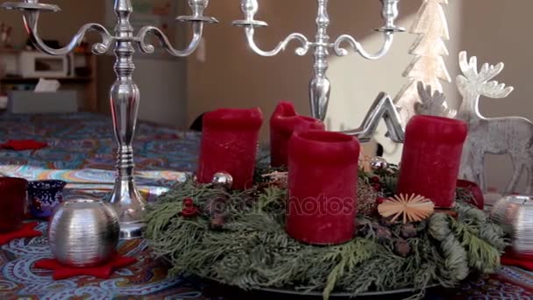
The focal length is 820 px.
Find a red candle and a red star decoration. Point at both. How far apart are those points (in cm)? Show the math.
Red candle: pixel (322, 187), depth ≈ 75.9 cm
Red star decoration: pixel (85, 271), depth ≈ 82.2 cm
Offset across the image ≈ 24.8 cm
Depth offset = 82.2 - 75.9 = 6.3 cm
Distance = √(offset across the image² + depth offset²) = √(24.8² + 6.3²) = 25.6 cm
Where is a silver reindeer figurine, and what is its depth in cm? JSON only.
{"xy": [492, 127], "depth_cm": 113.7}
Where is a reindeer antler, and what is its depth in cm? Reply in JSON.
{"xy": [483, 77], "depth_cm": 112.8}
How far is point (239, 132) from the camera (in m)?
0.886
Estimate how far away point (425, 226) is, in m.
0.780
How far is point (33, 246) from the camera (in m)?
0.909
